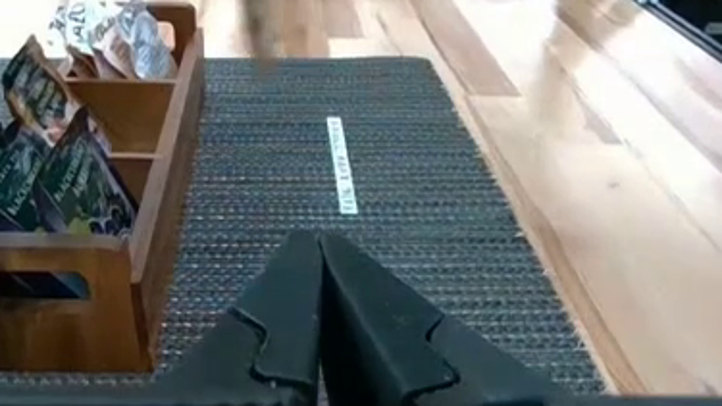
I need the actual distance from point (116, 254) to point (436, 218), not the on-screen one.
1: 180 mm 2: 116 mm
1
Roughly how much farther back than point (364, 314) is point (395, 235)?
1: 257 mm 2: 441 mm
1
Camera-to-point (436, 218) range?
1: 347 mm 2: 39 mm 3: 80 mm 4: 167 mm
1
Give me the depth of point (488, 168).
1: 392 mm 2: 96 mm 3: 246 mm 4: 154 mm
1
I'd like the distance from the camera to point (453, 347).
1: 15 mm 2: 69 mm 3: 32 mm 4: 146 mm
2
